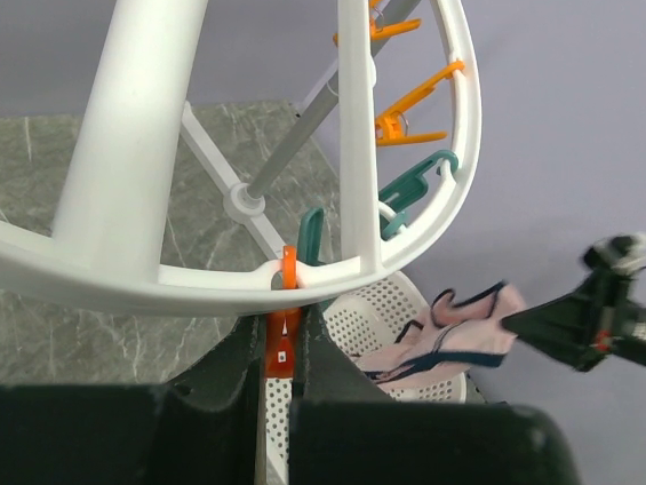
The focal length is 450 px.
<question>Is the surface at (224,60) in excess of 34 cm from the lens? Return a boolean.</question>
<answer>True</answer>
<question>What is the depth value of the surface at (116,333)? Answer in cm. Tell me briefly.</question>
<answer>The camera is 47.0 cm from the surface at (116,333).</answer>
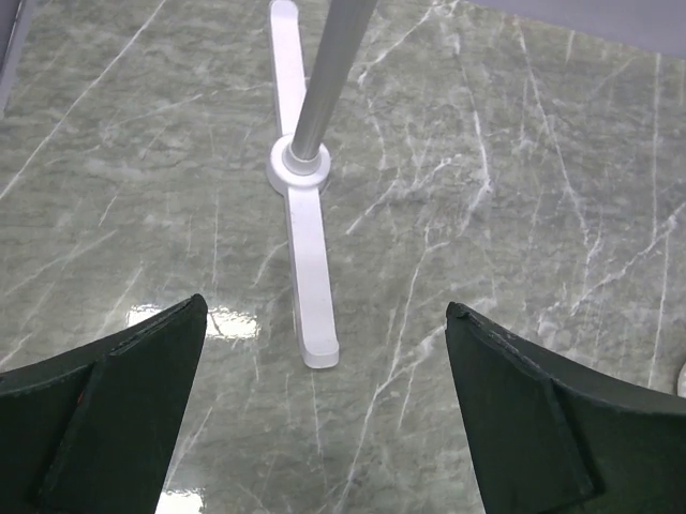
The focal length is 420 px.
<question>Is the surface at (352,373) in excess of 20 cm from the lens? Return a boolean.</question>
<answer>True</answer>
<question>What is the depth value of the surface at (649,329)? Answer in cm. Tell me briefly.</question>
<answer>The camera is 46.9 cm from the surface at (649,329).</answer>
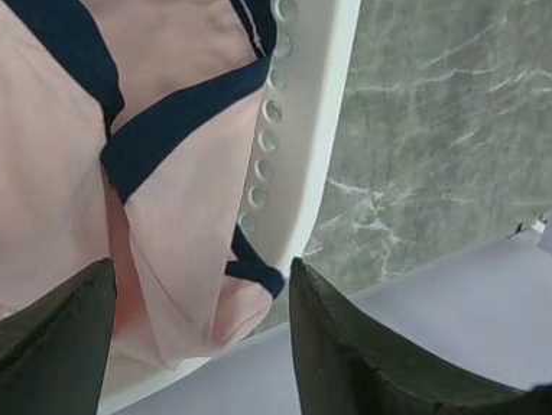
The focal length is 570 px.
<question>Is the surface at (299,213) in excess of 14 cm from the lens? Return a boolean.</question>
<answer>True</answer>
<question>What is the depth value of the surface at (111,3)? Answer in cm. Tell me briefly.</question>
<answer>The camera is 16.1 cm from the surface at (111,3).</answer>
